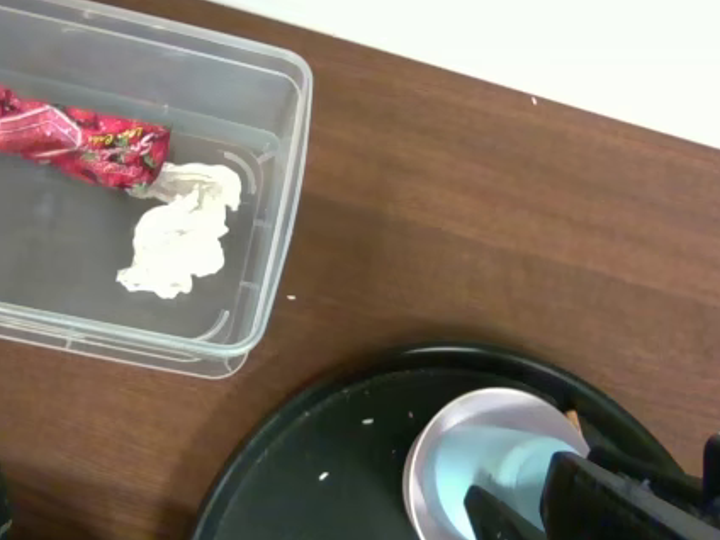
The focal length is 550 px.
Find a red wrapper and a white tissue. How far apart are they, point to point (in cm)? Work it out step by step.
Red wrapper: at (111, 150), depth ≈ 38.0 cm
White tissue: at (197, 187), depth ≈ 37.2 cm
Gap across the image ≈ 6.7 cm
Depth gap = 38.0 − 37.2 = 0.8 cm
Total distance = √(gap across the image² + depth gap²) = √(6.7² + 0.8²) = 6.7 cm
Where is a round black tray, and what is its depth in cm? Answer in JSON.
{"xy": [303, 527], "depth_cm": 34.7}
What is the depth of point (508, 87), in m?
0.475
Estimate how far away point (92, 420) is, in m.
0.353
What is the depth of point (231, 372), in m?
0.370
